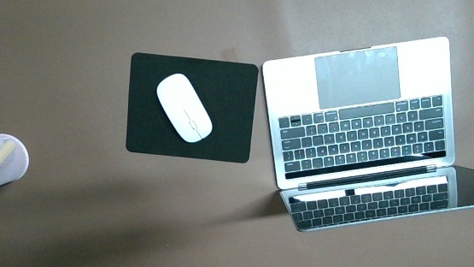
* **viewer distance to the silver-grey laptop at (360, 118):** 540 mm
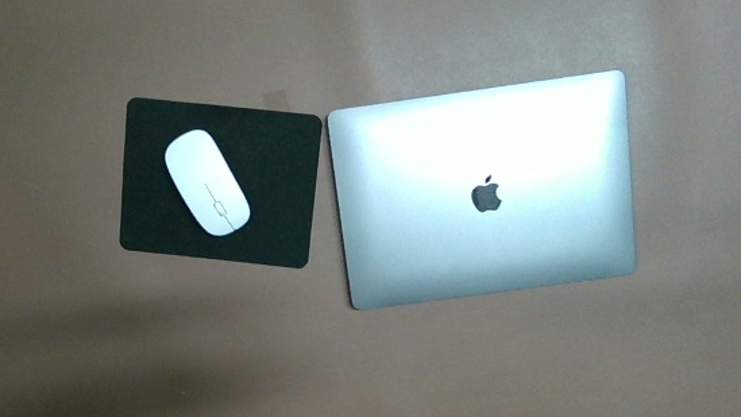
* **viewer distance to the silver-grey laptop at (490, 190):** 541 mm
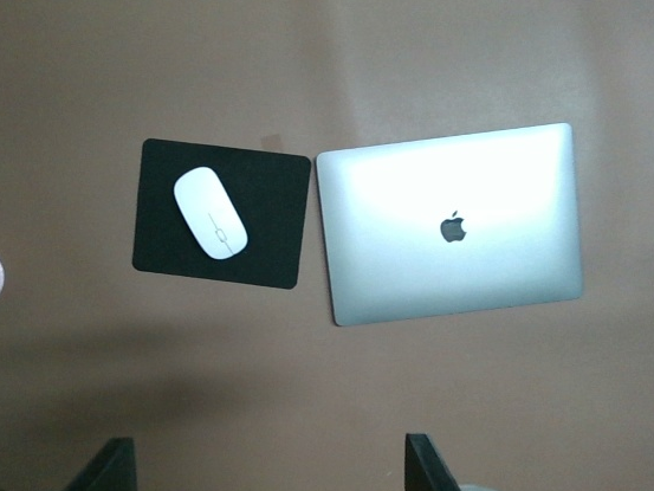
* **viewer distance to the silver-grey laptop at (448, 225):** 546 mm
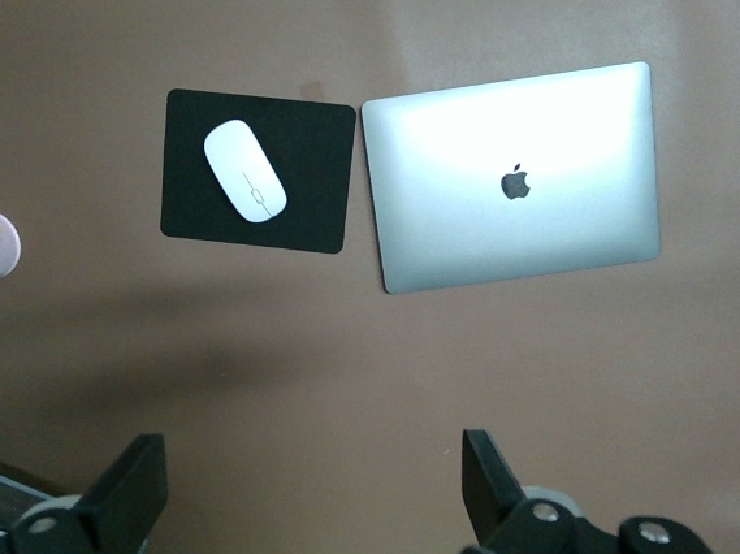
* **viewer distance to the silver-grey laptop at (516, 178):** 538 mm
